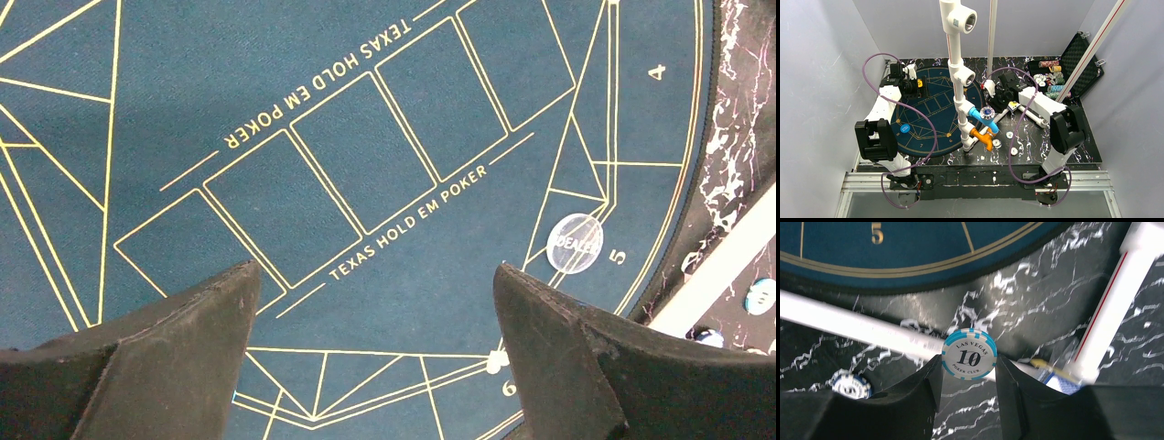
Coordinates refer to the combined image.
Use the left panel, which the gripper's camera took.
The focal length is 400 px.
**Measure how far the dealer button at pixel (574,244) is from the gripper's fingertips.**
approximately 23.1 cm

